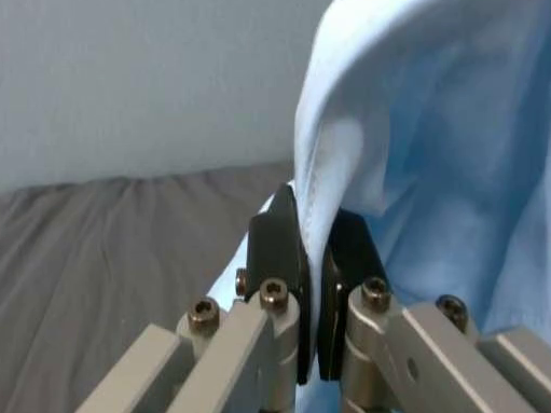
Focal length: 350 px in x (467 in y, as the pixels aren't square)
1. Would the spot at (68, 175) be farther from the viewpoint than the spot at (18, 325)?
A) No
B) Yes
B) Yes
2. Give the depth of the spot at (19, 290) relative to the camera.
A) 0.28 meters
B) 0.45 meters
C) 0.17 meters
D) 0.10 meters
B) 0.45 meters
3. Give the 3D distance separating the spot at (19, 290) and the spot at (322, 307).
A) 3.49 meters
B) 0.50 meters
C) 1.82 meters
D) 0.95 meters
B) 0.50 meters
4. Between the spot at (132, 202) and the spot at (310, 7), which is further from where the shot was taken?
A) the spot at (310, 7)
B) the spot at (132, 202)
B) the spot at (132, 202)
